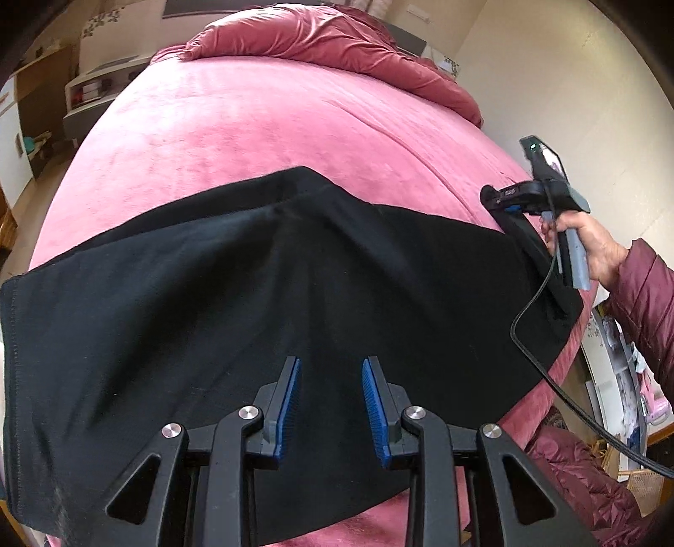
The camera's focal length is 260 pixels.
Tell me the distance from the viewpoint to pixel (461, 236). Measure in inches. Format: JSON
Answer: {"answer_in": 10.6}
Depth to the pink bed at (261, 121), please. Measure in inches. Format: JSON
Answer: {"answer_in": 11.7}
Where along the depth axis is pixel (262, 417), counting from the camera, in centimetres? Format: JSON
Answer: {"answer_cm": 7.4}
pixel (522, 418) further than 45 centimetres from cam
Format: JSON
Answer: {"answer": false}
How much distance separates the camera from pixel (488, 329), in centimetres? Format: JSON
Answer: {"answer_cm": 21.4}
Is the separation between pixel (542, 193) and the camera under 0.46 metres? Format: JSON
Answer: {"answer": true}
